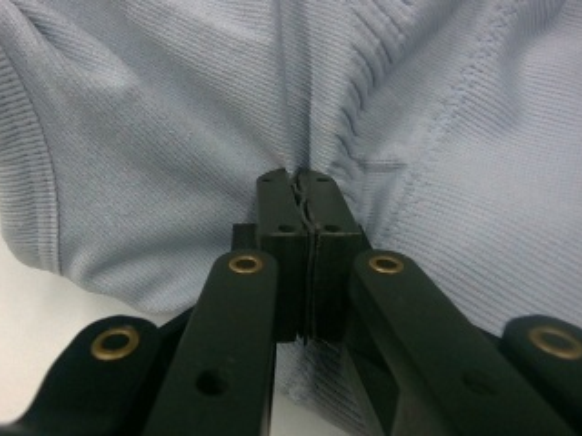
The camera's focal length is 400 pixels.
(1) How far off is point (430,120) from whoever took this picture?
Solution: In camera coordinates, point (430,120) has a depth of 12.3 centimetres.
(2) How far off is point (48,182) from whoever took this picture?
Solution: In camera coordinates, point (48,182) has a depth of 9.6 centimetres.
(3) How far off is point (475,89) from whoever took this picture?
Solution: In camera coordinates, point (475,89) has a depth of 12.3 centimetres.
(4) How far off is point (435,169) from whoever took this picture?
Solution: In camera coordinates, point (435,169) has a depth of 11.5 centimetres.
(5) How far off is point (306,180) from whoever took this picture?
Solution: In camera coordinates, point (306,180) has a depth of 10.5 centimetres.
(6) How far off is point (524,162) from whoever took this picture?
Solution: In camera coordinates, point (524,162) has a depth of 11.5 centimetres.
